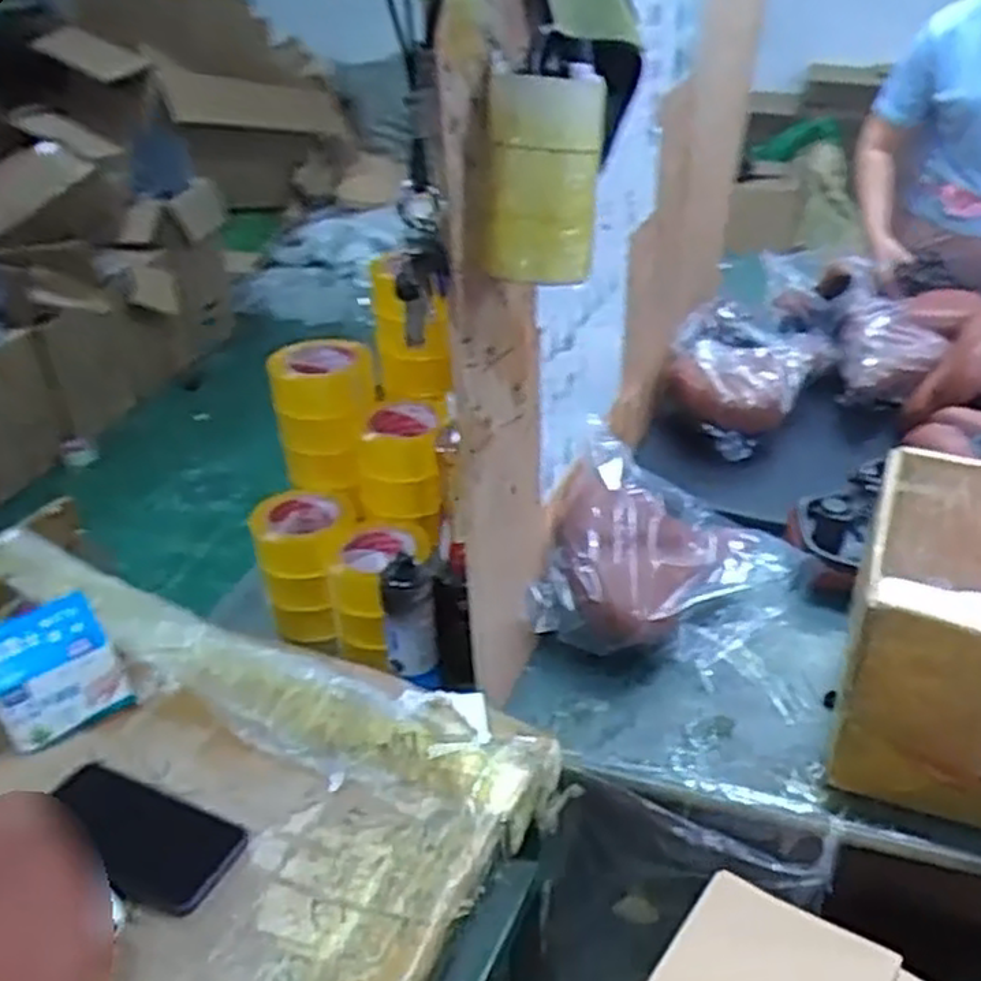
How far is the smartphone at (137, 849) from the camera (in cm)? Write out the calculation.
Edge pixels: (49, 792), (227, 871)
True size parallel to the image plane ≈ 15.7 cm
Size in the image = √((227 − 49)² + (871 − 792)²) = 195 px
Focal length ≈ 940 px
Depth = focal length × true size / size in the image = 940 × 15.7 / 195 = 75.7 cm
